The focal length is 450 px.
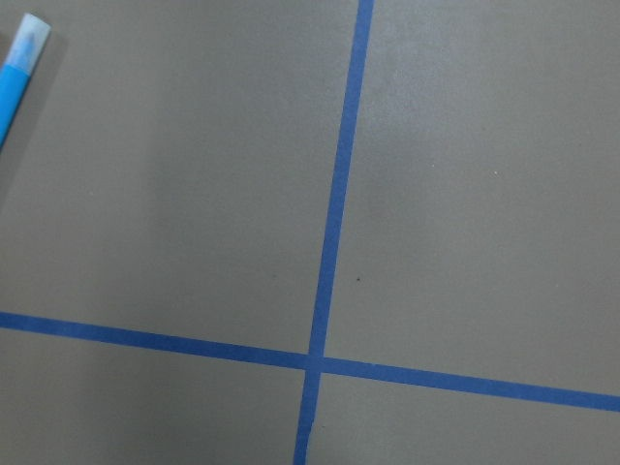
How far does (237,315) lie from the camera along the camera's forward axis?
28.8cm

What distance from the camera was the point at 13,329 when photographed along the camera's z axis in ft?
0.937

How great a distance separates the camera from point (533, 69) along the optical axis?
30.1cm

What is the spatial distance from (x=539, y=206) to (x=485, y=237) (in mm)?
42

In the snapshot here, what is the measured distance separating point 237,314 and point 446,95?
20.0 cm

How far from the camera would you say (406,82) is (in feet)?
0.982

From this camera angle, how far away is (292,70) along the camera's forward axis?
29.8 cm

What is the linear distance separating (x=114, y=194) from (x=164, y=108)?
65 mm

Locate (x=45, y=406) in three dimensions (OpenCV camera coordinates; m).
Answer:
(-0.169, 0.112, 0.283)

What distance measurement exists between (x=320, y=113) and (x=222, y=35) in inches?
3.32

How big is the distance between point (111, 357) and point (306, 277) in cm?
13.5

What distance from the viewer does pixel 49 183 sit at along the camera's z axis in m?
0.291

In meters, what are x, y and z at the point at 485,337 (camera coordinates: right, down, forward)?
(0.114, 0.069, 0.291)

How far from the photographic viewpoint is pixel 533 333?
0.956 feet

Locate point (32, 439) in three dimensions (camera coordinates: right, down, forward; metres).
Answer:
(-0.176, 0.132, 0.282)

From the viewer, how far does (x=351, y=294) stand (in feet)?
0.953

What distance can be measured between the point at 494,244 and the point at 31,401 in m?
0.315

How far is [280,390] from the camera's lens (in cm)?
28.6
